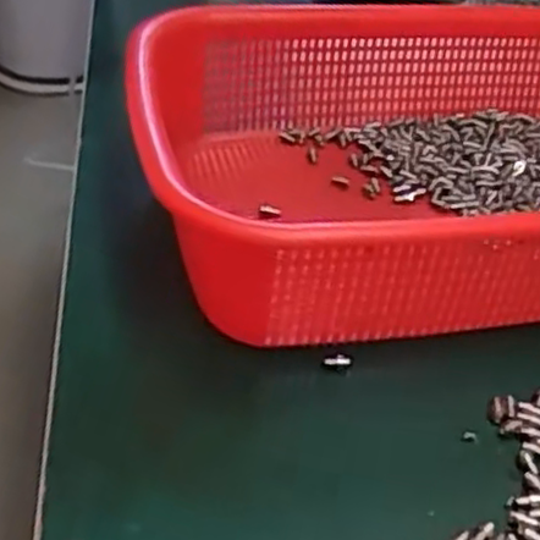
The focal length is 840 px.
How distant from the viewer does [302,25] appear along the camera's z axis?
1.469 ft

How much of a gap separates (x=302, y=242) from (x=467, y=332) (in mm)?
101

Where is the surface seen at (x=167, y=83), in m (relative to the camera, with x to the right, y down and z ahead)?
(-0.054, -0.098, 0.440)

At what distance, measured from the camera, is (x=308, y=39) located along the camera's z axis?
0.45 meters

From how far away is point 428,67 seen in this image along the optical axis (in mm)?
476

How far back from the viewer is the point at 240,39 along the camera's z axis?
0.44 metres

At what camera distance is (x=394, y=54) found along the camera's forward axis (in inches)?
18.40

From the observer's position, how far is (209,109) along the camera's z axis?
1.501 feet

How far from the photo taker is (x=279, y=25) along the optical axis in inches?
17.56

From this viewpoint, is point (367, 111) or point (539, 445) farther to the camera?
point (367, 111)

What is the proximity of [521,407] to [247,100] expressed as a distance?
0.23m

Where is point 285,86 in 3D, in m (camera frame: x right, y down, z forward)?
(0.008, -0.105, 0.472)

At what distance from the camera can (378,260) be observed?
305mm

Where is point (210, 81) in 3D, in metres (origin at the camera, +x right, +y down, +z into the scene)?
(-0.032, -0.102, 0.448)

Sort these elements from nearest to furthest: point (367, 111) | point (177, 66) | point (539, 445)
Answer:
1. point (539, 445)
2. point (177, 66)
3. point (367, 111)

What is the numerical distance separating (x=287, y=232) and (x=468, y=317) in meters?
0.10

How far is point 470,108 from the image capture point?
49.3 cm

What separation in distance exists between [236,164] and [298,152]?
0.117 feet

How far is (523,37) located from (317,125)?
0.13m

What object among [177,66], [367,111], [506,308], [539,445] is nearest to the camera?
[539,445]

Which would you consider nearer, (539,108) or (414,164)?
(414,164)

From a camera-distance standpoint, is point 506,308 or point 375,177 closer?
point 506,308
